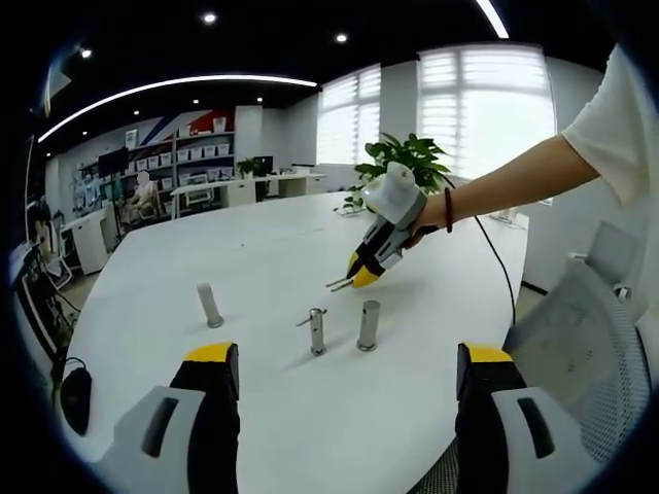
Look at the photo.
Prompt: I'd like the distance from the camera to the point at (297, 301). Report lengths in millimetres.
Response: 337

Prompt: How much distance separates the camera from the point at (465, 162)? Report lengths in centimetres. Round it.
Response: 203

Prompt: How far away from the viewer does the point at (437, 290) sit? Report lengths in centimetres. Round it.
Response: 37

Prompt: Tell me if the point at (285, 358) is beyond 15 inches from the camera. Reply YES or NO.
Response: NO

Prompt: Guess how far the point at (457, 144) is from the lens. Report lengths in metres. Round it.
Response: 2.04

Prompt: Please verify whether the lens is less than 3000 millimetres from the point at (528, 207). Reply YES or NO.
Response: YES

